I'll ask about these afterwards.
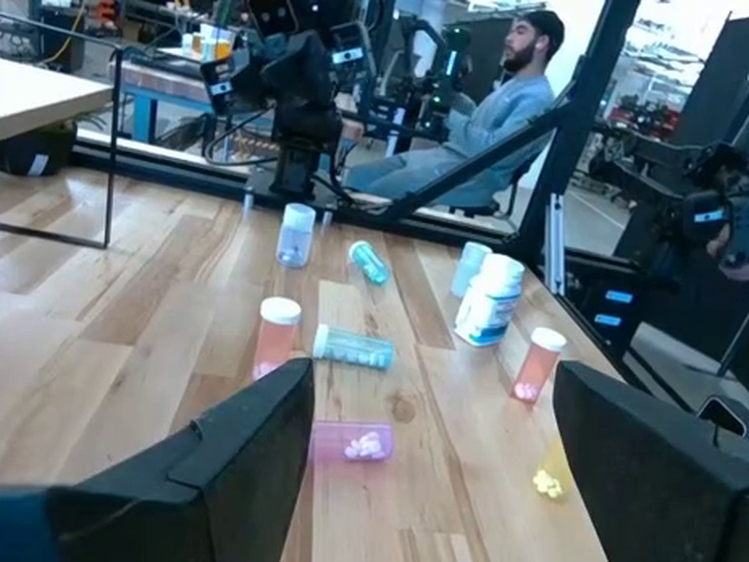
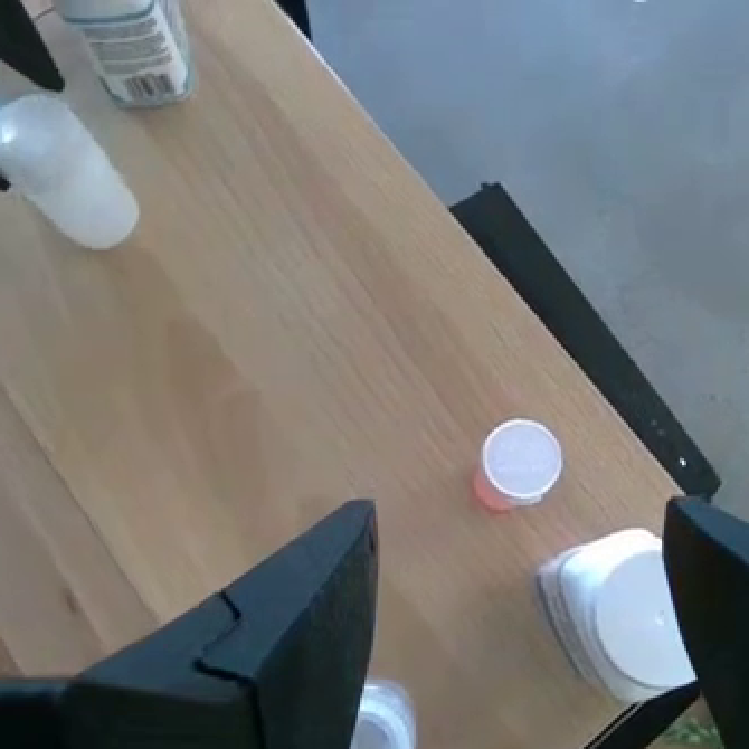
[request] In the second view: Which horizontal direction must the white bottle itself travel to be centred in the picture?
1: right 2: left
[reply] 1
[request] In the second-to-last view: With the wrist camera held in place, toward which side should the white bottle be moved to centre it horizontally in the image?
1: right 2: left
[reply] 2
